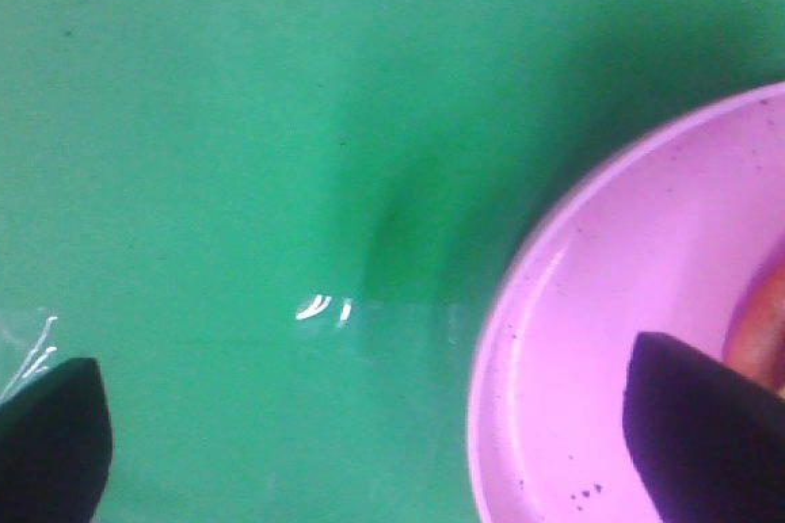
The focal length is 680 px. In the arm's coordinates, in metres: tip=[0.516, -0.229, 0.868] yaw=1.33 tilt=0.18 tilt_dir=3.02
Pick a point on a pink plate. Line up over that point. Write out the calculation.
Pink plate: at (656, 245)
Spot straight below the gripper: (350, 247)
Error right in the image: about 0.099 m
Error up in the image: about 0.004 m
Image right, in the arm's axes = (cos(yaw), sin(yaw)) = (cos(1.33), sin(1.33)) = (0.238, 0.971)
Image up, in the arm's axes = (-sin(yaw), cos(yaw)) = (-0.971, 0.238)
Move = error right * image right + error up * image up = 0.099 * (0.238, 0.971) + 0.004 * (-0.971, 0.238) = (0.020, 0.097) m
Target = tip + move = (0.516, -0.229) + (0.020, 0.097) = (0.536, -0.132) m
Distance to move = sqrt(0.020^2 + 0.097^2) = 0.099 m
Lined up before moving (within 0.02 m)? 0.099 >= 0.02, so no
